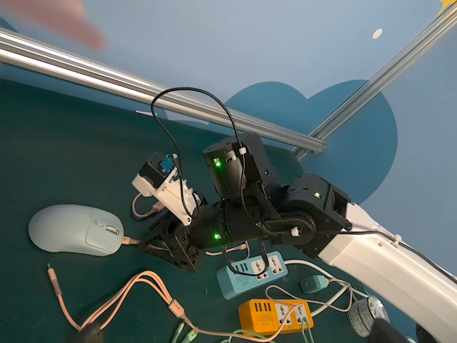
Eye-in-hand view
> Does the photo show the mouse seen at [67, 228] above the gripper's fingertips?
yes
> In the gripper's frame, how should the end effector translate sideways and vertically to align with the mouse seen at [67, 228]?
left: 0.205m; down: 0.115m
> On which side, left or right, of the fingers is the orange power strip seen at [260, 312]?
right
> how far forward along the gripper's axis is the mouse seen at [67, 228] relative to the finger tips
0.200m
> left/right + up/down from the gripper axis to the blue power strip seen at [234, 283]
left: 0.003m; down: 0.262m
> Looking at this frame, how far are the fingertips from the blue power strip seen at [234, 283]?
0.365m
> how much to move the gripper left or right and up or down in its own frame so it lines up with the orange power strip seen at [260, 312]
right: 0.041m; down: 0.303m
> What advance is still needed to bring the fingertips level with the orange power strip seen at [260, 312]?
0.233m
